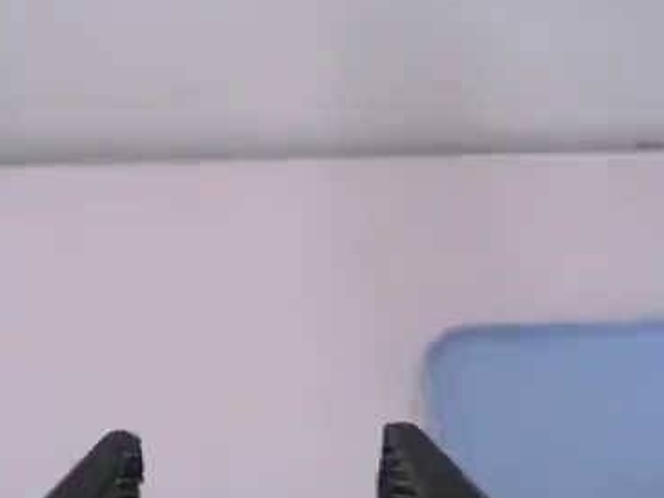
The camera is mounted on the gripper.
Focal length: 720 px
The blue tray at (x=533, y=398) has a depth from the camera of 43.3 cm.
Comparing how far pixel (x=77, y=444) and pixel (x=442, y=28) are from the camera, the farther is pixel (x=442, y=28).
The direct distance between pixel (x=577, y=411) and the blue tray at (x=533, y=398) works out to 2.5 cm.
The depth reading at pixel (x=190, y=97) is 53.5 cm.
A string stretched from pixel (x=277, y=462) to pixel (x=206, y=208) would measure 20.3 cm.
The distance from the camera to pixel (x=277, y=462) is 39.6 cm.
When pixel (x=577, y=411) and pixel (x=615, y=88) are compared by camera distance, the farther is pixel (x=615, y=88).
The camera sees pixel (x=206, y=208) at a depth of 52.1 cm.
